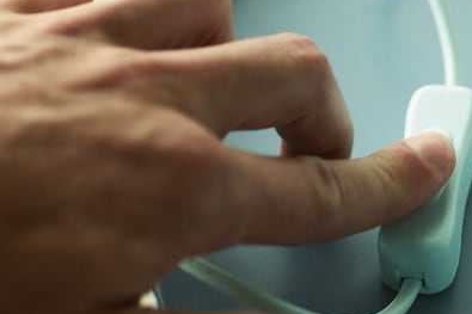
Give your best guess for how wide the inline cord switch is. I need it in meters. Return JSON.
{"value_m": 0.023}
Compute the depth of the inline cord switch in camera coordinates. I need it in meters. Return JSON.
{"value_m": 0.482}
